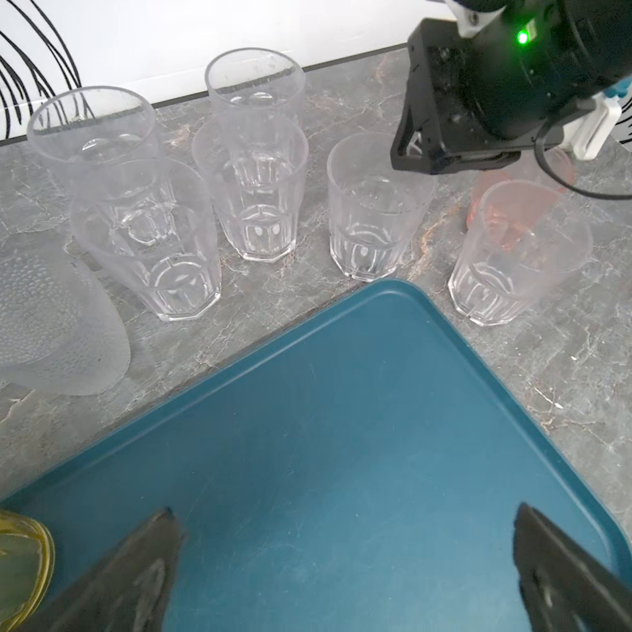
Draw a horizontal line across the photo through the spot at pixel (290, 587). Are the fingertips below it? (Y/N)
N.
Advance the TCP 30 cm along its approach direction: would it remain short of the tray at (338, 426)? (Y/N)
N
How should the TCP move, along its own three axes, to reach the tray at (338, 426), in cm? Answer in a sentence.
In the gripper frame, the offset from the fingertips to the tray at (338, 426) is 0.5 cm to the left, 9.4 cm down and 13.9 cm forward.
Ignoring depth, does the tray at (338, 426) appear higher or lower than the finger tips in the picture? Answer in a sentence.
In the picture, the tray at (338, 426) appears higher than the finger tips.
